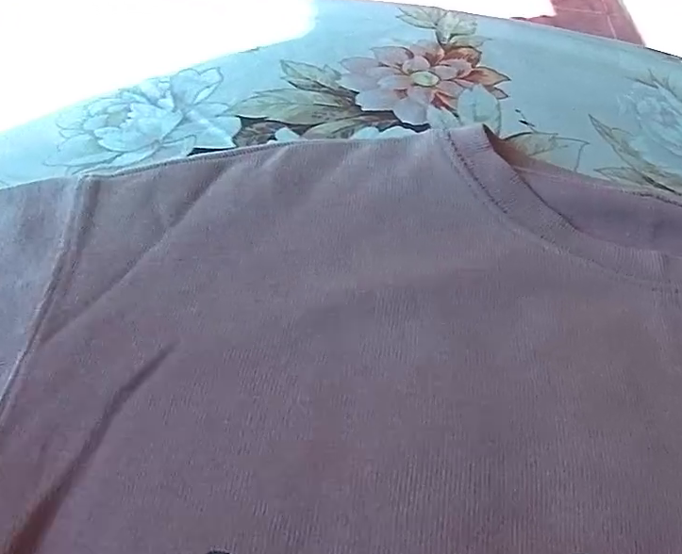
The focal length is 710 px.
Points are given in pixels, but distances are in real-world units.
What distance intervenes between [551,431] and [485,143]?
0.149 meters

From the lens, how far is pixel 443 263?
281 mm

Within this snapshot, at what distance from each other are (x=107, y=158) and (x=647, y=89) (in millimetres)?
321

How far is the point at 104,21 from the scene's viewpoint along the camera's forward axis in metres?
0.456

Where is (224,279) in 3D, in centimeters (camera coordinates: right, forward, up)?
(-4.5, 27.2, 0.0)

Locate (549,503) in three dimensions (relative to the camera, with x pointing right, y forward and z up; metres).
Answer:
(0.065, 0.204, -0.070)

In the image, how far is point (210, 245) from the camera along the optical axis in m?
0.285

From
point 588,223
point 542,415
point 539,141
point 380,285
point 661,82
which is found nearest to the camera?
point 542,415

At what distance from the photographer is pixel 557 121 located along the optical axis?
1.221 ft

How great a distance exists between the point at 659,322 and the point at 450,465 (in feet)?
0.371

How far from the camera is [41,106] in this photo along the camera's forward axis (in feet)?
1.239

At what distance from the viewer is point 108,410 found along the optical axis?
22.7 centimetres

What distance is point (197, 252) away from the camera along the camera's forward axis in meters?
0.283

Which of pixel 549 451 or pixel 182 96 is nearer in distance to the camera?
pixel 549 451

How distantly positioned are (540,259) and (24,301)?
0.210 metres

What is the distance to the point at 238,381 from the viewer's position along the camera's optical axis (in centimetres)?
23.7

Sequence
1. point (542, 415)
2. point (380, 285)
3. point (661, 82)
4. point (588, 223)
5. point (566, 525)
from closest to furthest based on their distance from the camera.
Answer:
1. point (566, 525)
2. point (542, 415)
3. point (380, 285)
4. point (588, 223)
5. point (661, 82)

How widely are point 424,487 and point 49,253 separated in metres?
0.183

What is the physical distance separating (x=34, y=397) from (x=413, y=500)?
0.136 meters

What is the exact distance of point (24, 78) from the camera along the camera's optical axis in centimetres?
40.2

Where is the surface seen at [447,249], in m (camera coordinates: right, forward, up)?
(0.043, 0.286, 0.012)

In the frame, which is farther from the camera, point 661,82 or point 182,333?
point 661,82

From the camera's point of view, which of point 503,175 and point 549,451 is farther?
point 503,175
